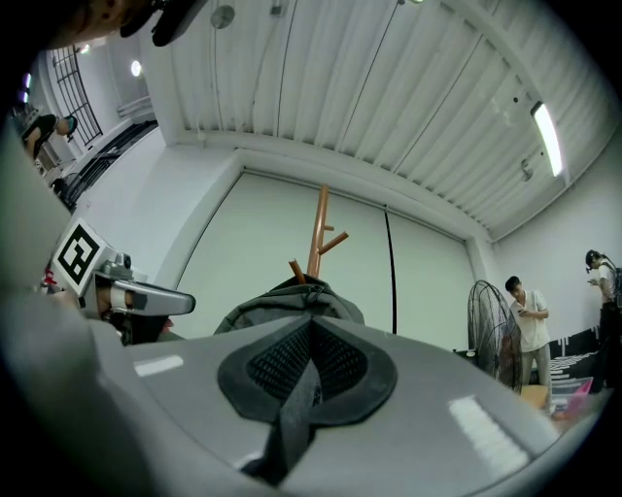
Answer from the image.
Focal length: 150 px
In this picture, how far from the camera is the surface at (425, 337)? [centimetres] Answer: 100.7
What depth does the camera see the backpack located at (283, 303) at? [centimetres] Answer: 24.6
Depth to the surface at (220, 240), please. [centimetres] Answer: 106.0
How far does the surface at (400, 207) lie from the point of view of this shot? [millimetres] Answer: 1602
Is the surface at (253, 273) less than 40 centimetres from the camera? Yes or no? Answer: No.
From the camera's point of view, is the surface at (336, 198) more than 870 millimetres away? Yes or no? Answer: Yes.
